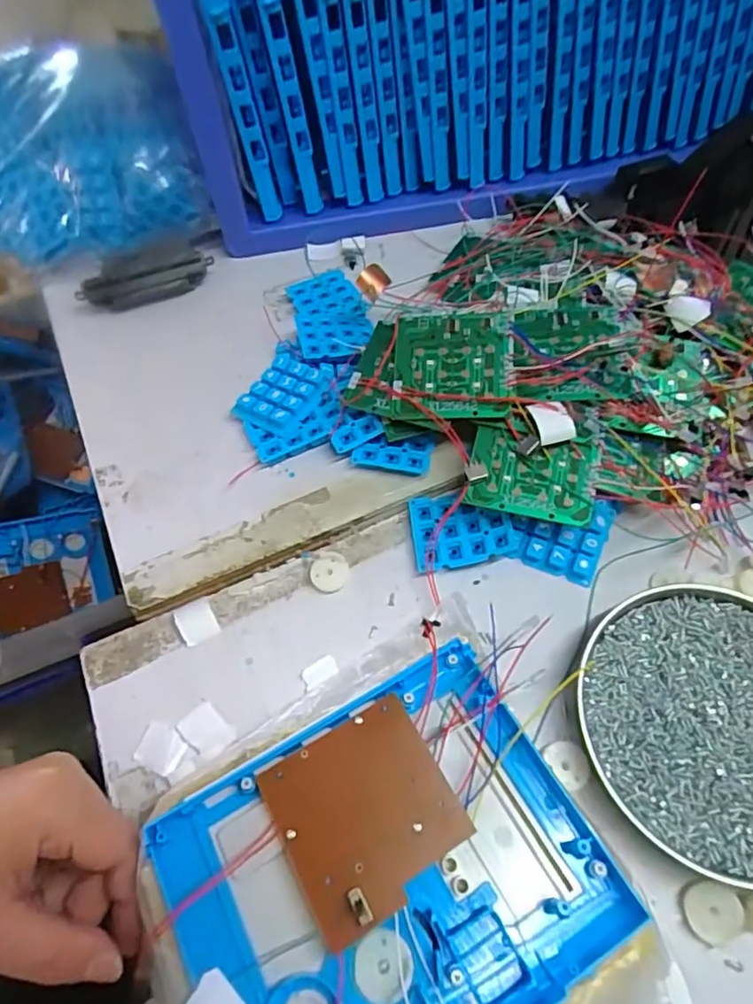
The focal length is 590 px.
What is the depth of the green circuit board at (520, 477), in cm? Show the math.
Opposite edges: (466, 469), (594, 488)
Physical size ≈ 7.6 cm
Apparent size = √((594 − 466)² + (488 − 469)²) = 129 px
Distance = focal length × physical size ÷ apparent size = 590 × 7.6 ÷ 129 = 34.8 cm
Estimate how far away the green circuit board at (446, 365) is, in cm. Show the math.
Opposite edges: (393, 366), (512, 366)
Physical size ≈ 7.4 cm
Apparent size = 512 − 393 = 119 px
Distance = focal length × physical size ÷ apparent size = 590 × 7.4 ÷ 119 = 36.7 cm
